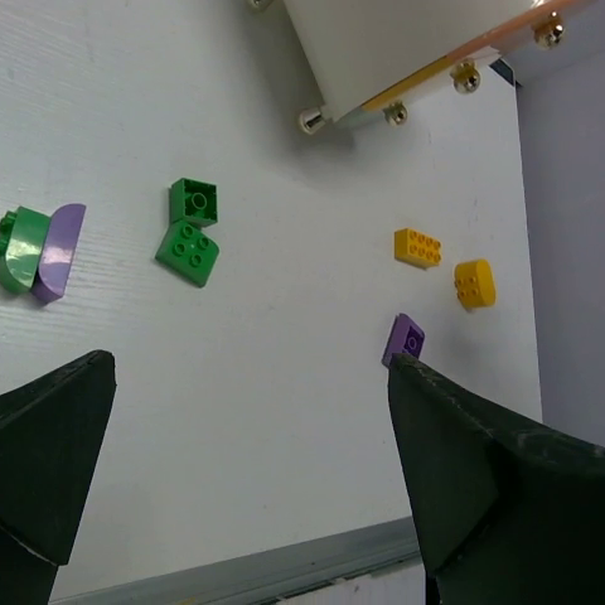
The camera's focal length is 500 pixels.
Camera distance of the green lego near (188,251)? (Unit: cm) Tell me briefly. About 38.1 cm from the camera.
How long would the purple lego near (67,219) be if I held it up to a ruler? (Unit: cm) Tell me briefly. I make the purple lego near (67,219) about 6.4 cm.
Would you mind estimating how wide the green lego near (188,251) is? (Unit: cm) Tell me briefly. I'd say 4.3 cm.
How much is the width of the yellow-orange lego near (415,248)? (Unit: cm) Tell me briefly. Around 4.1 cm across.
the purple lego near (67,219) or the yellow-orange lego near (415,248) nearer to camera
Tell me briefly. The purple lego is nearer the lens.
